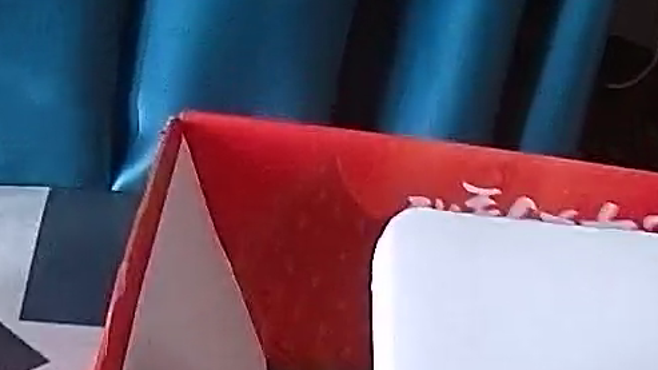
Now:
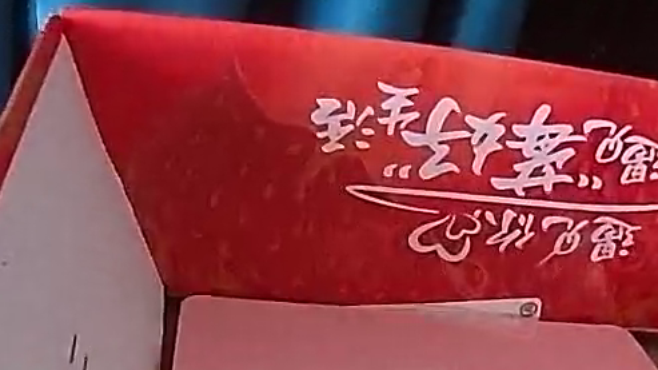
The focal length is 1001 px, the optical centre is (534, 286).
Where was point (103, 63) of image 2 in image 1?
[218, 162]
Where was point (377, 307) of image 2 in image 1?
out of view
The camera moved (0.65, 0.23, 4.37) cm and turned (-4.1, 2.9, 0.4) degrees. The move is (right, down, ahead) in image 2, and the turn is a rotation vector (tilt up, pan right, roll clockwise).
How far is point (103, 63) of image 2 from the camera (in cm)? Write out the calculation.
In image 1: (218, 162)
Lens distortion: too large to triangulate
Depth ≈ 30.1 cm
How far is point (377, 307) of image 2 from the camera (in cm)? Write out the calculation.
In image 1: out of view, so can't triangulate
Depth ≈ 38.1 cm
